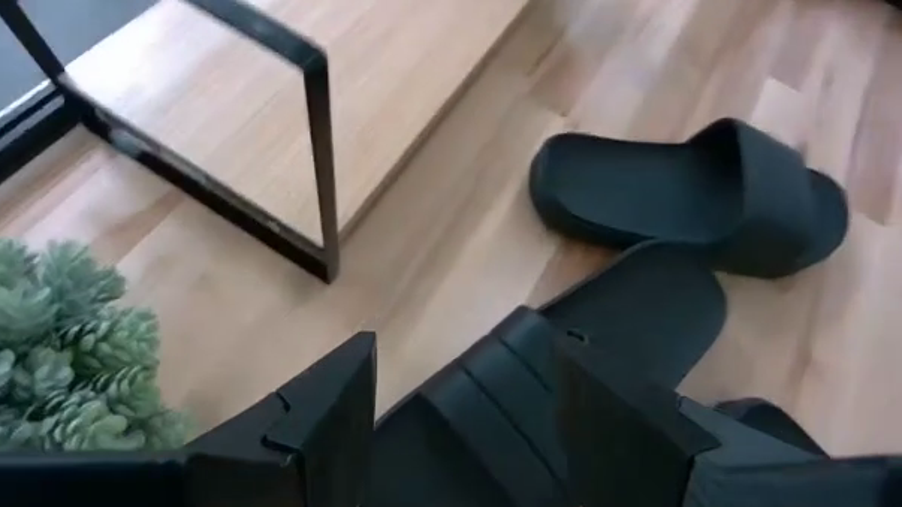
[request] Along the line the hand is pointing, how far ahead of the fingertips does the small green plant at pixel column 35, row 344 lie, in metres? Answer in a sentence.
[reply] It's 0.055m.
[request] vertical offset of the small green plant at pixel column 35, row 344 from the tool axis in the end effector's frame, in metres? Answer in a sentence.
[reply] It's 0.027m down in the gripper's frame.
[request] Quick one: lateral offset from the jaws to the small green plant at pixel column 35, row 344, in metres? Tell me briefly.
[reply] Should be 0.150m to the left.
